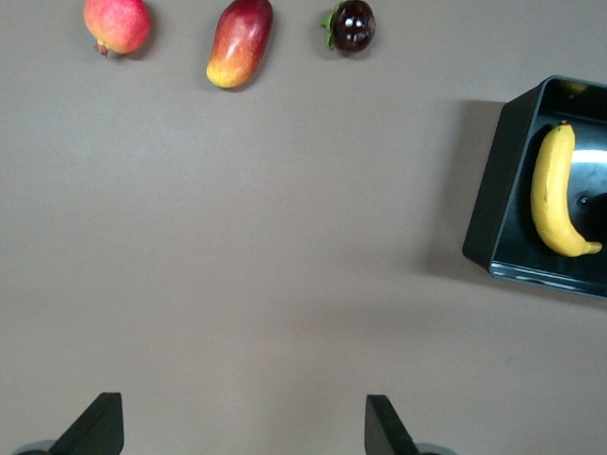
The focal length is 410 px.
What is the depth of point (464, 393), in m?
0.65
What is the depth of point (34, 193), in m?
0.62
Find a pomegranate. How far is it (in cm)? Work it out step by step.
Location: (120, 23)
Edges: (87, 28), (150, 28)
Apparent span = 150 - 87 = 63 px
True span ~ 7.7 cm
Depth = focal length * true span / apparent span = 410 * 7.7 / 63 = 50.1 cm
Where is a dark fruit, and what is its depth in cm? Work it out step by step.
Location: (349, 26)
Edges: (328, 33), (374, 19)
Apparent span = sqrt((374 - 328)**2 + (33 - 19)**2) = 48 px
True span ~ 5.8 cm
Depth = focal length * true span / apparent span = 410 * 5.8 / 48 = 49.5 cm
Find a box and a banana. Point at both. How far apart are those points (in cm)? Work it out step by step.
Box: pixel (551, 103), depth ~ 54.8 cm
Banana: pixel (558, 233), depth ~ 56.2 cm
Difference across the image ~ 17.4 cm
Depth difference = 56.2 - 54.8 = 1.4 cm
Distance = sqrt(difference across the image**2 + depth difference**2) = sqrt(17.4**2 + 1.4**2) = 17.5 cm
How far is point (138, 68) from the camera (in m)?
0.58
